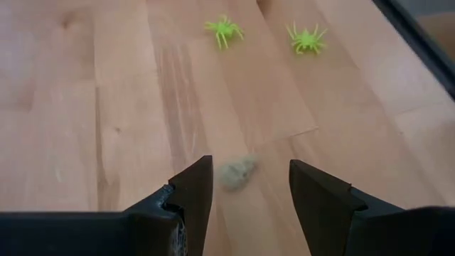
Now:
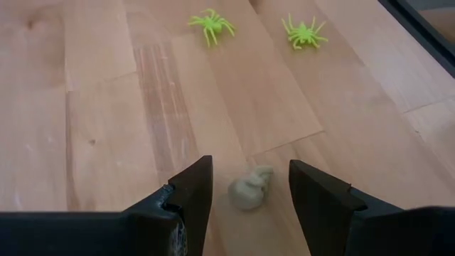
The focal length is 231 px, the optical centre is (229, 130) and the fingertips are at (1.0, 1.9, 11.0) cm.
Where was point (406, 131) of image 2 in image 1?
[393, 133]
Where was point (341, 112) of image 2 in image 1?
[335, 113]
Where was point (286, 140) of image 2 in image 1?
[283, 135]
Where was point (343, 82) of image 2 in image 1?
[339, 86]
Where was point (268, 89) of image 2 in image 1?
[270, 90]
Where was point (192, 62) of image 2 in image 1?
[204, 64]
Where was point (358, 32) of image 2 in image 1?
[357, 39]
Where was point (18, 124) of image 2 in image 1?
[57, 112]
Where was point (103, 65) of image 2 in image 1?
[127, 62]
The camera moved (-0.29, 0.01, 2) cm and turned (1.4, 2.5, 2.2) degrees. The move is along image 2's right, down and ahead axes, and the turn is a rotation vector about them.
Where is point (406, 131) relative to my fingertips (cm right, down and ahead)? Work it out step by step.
Match in image 1: (393, 133)
Lens distortion: small
With the camera's turn undone = (393, 133) rotated by (-1.4, -2.5, -2.2) degrees = (378, 133)
Disparity in x = 378 − 406 = -28 px
Pixels from centre = 378 − 229 = 149 px
Depth = (focal length × move right − pixels from centre × move ahead) ÷ disparity = (231 × (-0.29) − 149 × 2) ÷ (-28) = (-66.99 − 298) ÷ (-28) = -364.99 ÷ (-28) = 13.0 cm
Right of the camera = (x − centre x) × depth ÷ focal length = (406 − 229) × 13.0 ÷ 231 = 10.0 cm
Down from the camera = (y − centre y) × depth ÷ focal length = (131 − 130) × 13.0 ÷ 231 = 0.1 cm
Offset = (right, down, depth) − fingertips = (10.0, 0.1, 13.0) − (1.0, 1.9, 11.0) = (9.0, -1.8, 2.0) cm
Between the fingers? no
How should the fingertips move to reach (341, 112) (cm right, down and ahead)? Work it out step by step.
Match in image 1: (335, 113)
Lens distortion: small
With the camera's turn undone = (335, 113) rotated by (-1.4, -2.5, -2.2) degrees = (322, 115)
Disparity in x = 322 − 341 = -19 px
Pixels from centre = 322 − 229 = 93 px
Depth = (focal length × move right − pixels from centre × move ahead) ÷ disparity = (231 × (-0.29) − 93 × 2) ÷ (-19) = (-66.99 − 186) ÷ (-19) = -252.99 ÷ (-19) = 13.3 cm
Right of the camera = (x − centre x) × depth ÷ focal length = (341 − 229) × 13.3 ÷ 231 = 6.4 cm
Down from the camera = (y − centre y) × depth ÷ focal length = (112 − 130) × 13.3 ÷ 231 = -1.0 cm
Offset = (right, down, depth) − fingertips = (6.4, -1.0, 13.3) − (1.0, 1.9, 11.0) = (5.4, -2.9, 2.3) cm
Between the fingers? no
